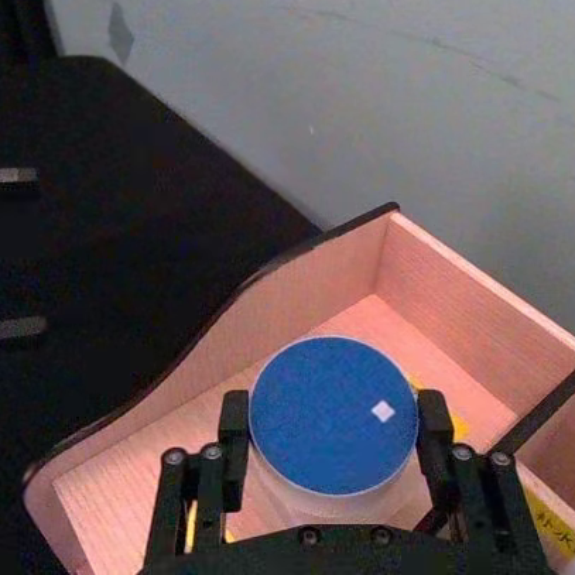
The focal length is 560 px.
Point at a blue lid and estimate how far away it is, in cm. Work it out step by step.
Pixel: (331, 411)
Opposite edges: (249, 415), (416, 415)
Span in pixels = 416 - 249 = 167 px
Actual span ≈ 4.6 cm
Distance = focal length * actual span / span in pixels = 560 * 4.6 / 167 = 15.4 cm
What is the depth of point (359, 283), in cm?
28.2
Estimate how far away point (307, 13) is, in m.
0.390
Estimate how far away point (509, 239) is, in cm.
33.2
